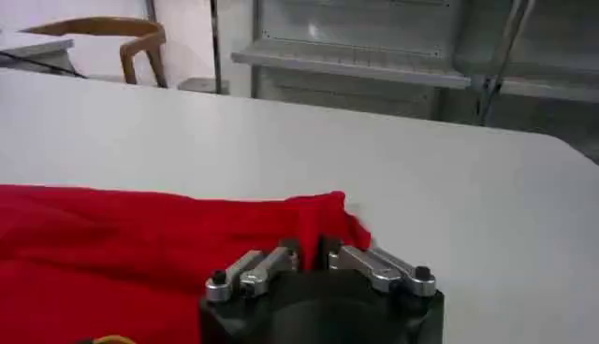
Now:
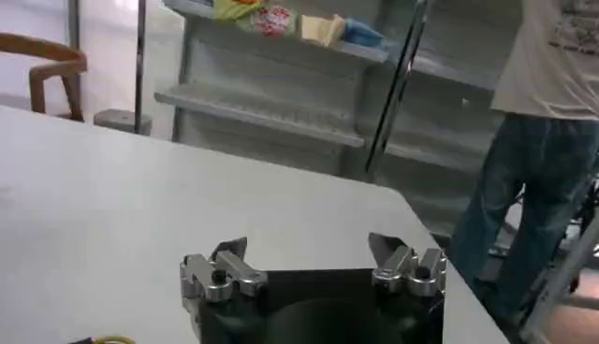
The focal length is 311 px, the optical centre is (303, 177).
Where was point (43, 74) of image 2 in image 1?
[130, 51]
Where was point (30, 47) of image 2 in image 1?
[117, 26]
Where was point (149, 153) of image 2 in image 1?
[244, 115]
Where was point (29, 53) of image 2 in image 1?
[115, 34]
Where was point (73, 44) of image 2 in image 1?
[150, 15]
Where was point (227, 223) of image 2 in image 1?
[357, 195]
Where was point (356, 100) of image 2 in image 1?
[454, 32]
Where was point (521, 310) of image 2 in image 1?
out of view
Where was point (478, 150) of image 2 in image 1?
out of view
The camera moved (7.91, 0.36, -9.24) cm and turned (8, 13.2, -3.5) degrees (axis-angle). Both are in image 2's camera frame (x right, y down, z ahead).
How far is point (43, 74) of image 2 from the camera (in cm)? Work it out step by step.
In image 1: (130, 51)
Lens distortion: small
Corrected for the turn = (130, 51) rotated by (-8, -13.2, 3.5) degrees = (42, 69)
Parallax in y = 69 - 74 = -5 px, too small to triangulate
Estimated depth ~ 126.3 cm
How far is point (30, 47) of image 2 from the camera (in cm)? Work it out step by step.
In image 1: (117, 26)
Lens distortion: small
Corrected for the turn = (117, 26) rotated by (-8, -13.2, 3.5) degrees = (30, 41)
Parallax in y = 41 - 47 = -6 px, too small to triangulate
Estimated depth ~ 156.1 cm
